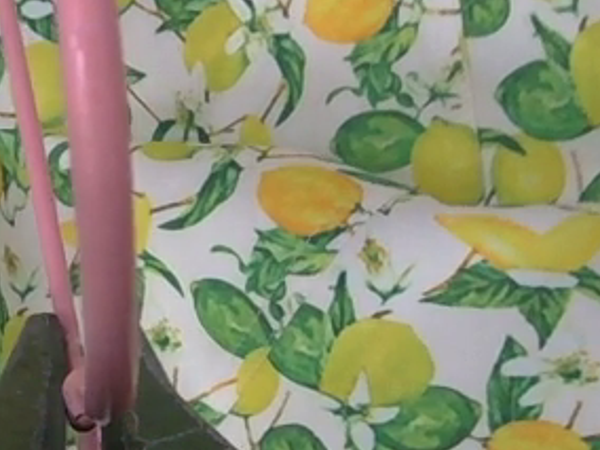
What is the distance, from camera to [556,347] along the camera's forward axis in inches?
10.16

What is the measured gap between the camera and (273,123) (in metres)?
0.26

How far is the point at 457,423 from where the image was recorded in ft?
0.86

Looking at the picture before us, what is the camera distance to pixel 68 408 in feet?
0.33

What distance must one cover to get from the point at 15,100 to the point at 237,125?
6.4 centimetres

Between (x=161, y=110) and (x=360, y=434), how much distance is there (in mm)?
107

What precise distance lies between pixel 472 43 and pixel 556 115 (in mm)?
29

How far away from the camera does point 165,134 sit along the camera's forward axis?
26.4 cm

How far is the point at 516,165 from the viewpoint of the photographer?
0.26m

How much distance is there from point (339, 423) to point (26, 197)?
0.11 m

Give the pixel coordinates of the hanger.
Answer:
[68,36]

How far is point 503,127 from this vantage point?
26.3cm

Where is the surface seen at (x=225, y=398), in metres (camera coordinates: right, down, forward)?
(-0.022, 0.050, 0.263)

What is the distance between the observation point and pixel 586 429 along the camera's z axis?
0.26 meters

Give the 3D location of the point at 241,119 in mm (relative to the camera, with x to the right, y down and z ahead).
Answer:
(-18, -30, 264)
